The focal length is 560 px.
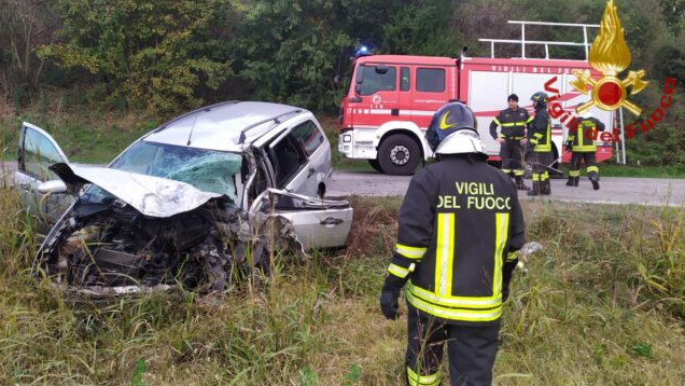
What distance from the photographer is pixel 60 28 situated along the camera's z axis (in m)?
16.7

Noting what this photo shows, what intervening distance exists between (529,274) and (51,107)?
51.3 feet

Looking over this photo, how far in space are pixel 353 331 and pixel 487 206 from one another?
5.54ft

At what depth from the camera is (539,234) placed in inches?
225

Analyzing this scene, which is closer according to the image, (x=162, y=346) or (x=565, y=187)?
(x=162, y=346)

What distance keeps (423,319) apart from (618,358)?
1559 mm

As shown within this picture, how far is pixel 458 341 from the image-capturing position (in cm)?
264

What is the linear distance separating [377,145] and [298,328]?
25.6 feet

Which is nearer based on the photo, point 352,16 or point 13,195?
point 13,195

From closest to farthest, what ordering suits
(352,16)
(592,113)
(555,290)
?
(555,290) → (592,113) → (352,16)

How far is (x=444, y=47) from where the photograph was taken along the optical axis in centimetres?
1534

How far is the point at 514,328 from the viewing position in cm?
378

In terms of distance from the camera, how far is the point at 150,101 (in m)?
15.8

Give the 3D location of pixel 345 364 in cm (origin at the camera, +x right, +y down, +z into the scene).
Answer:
(2, 105, 343)

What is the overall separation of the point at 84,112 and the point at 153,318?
14528 mm

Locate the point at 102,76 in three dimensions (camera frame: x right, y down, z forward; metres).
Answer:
(-7.12, -3.47, 16.74)

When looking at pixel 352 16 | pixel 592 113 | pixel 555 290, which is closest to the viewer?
pixel 555 290

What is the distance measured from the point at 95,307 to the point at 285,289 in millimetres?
1242

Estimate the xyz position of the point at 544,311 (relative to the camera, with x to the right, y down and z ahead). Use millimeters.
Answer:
(1420, 829, 3925)

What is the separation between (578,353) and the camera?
11.7 ft

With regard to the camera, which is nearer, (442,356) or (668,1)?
(442,356)

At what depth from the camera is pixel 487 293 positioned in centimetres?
259

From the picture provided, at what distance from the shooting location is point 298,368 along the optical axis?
11.1 feet
